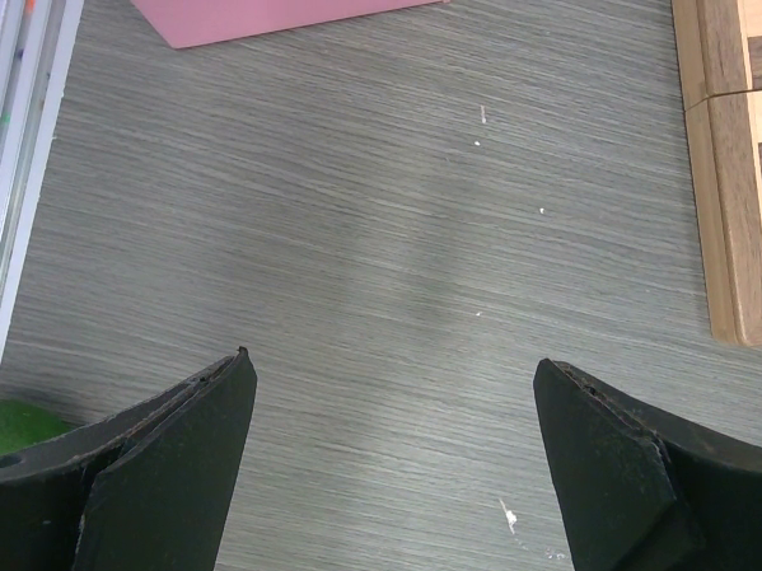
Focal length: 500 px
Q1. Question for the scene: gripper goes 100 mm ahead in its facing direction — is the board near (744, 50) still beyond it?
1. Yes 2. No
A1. 1

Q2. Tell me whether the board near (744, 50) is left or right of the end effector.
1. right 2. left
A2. 1

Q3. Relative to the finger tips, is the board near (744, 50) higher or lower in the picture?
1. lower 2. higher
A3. 2

